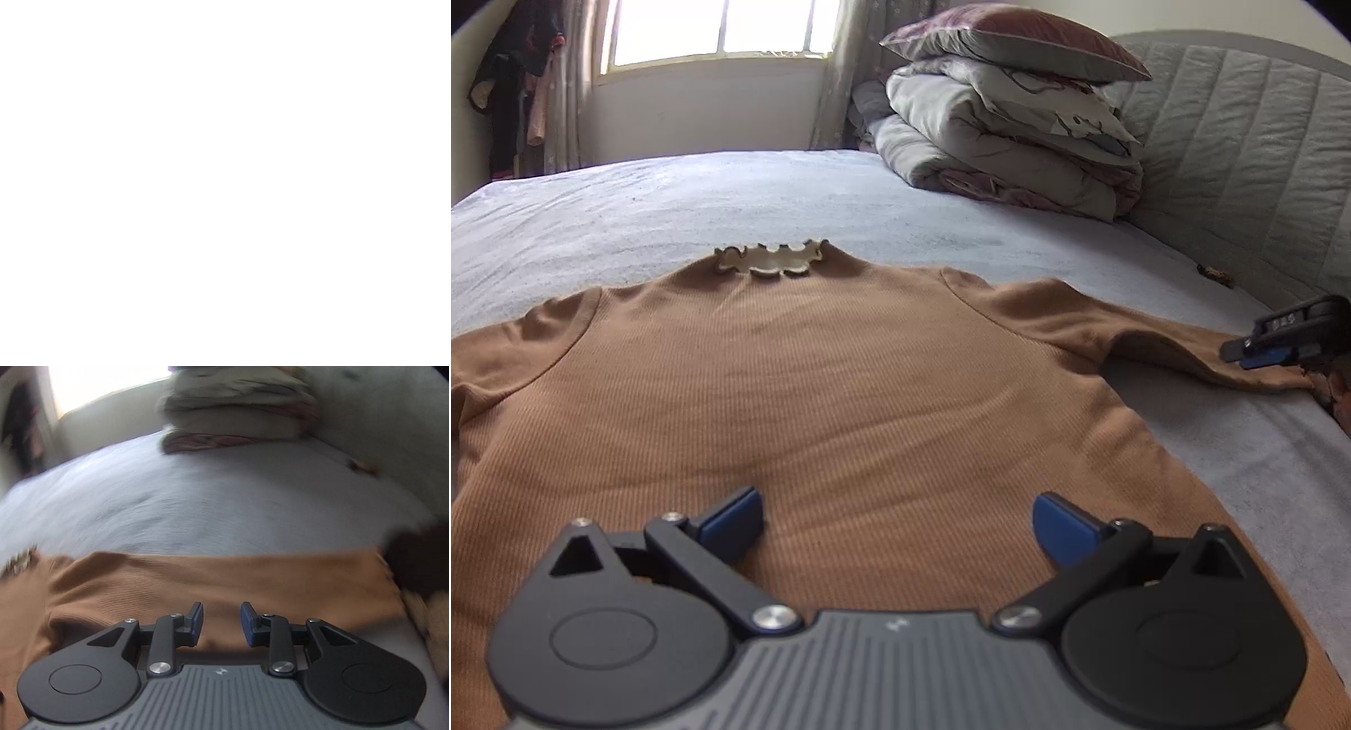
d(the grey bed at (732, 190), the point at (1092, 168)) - 71.8 cm
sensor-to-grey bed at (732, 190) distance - 58.4 cm
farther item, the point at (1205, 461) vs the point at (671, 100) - the point at (671, 100)
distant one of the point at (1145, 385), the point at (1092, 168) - the point at (1092, 168)
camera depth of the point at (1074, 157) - 70.9 cm
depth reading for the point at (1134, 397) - 23.7 cm
